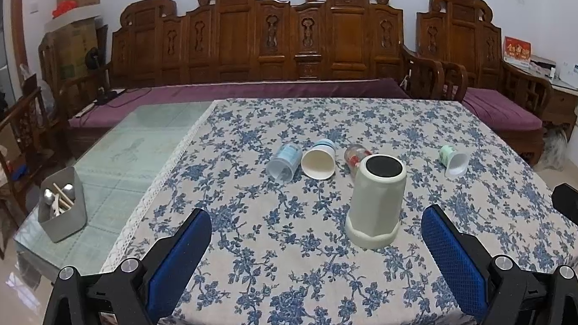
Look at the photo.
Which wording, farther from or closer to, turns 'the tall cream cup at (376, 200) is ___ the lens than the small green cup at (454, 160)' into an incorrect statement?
farther from
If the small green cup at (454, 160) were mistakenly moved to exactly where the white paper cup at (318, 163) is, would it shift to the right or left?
left
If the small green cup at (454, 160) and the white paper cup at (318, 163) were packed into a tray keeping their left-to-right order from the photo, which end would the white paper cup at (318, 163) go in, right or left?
left
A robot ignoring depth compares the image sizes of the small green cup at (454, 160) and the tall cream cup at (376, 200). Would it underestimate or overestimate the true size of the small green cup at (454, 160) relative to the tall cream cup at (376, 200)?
underestimate
